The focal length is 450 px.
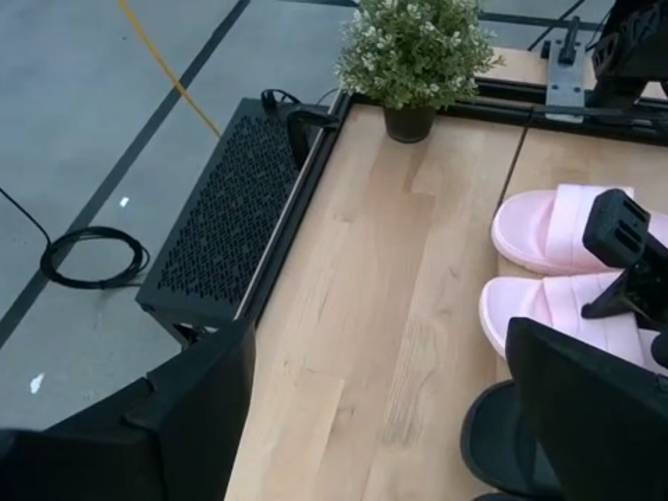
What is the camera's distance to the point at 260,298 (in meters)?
0.512

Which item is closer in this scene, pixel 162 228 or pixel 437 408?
pixel 437 408

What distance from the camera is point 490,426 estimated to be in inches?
15.11

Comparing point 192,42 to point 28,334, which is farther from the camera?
point 192,42

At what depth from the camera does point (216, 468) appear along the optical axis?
0.266 ft

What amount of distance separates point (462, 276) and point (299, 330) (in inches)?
7.71

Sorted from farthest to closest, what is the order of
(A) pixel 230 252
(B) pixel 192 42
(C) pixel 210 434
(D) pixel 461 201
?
(B) pixel 192 42 → (A) pixel 230 252 → (D) pixel 461 201 → (C) pixel 210 434

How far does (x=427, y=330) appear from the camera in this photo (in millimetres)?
486

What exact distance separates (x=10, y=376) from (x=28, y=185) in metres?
0.809

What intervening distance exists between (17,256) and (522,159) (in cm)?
174.6

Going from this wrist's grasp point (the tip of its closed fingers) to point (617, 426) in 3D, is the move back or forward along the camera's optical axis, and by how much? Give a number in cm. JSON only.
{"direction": "back", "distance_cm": 4.0}

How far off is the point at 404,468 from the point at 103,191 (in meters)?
1.717

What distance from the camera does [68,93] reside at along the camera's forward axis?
6.891 feet

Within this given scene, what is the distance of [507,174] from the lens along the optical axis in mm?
590

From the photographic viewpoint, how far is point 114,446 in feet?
0.171

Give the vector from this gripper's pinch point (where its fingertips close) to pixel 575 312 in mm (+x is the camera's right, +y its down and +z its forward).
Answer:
(205, 35, 289)

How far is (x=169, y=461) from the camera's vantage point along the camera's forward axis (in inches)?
2.52

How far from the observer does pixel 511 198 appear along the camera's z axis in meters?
0.526

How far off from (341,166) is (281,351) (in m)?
0.270

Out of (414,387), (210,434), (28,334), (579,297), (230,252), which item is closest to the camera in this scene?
(210,434)

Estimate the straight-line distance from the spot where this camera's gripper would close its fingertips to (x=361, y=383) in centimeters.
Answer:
37.2

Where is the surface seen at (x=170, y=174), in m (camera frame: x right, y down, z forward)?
(-0.644, -0.299, 1.784)

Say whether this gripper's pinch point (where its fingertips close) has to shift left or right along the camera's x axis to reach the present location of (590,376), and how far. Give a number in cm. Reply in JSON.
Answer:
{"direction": "right", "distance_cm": 3.2}

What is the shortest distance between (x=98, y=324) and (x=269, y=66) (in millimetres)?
1329

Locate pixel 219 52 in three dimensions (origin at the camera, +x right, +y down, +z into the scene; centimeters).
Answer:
(-54.8, -94.8, 216.0)

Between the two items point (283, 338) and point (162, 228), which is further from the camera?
point (162, 228)

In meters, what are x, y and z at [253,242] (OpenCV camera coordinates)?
(-0.160, -0.015, 0.904)
